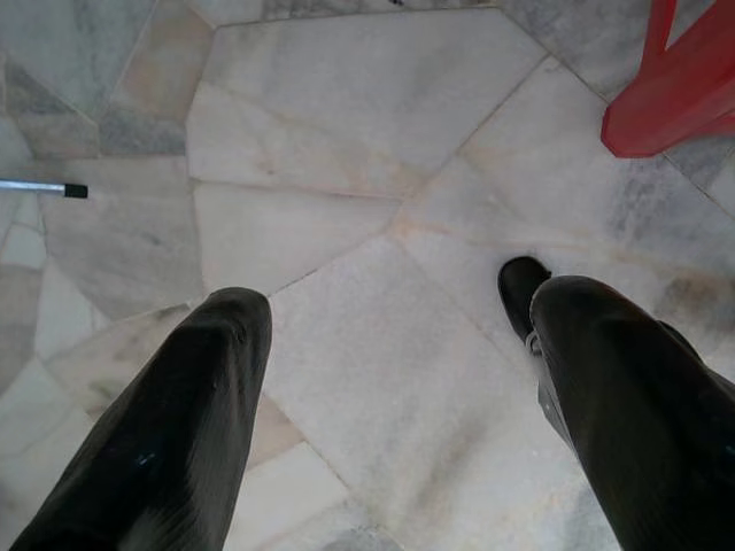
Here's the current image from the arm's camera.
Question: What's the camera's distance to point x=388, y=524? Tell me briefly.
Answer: About 27.2 in from the camera.

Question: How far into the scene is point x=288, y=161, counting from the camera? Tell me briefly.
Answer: Estimated at 26.7 in.

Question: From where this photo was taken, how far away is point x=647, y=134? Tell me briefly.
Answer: Roughly 20.0 in.

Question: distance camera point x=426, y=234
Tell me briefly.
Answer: Depth: 25.4 in.

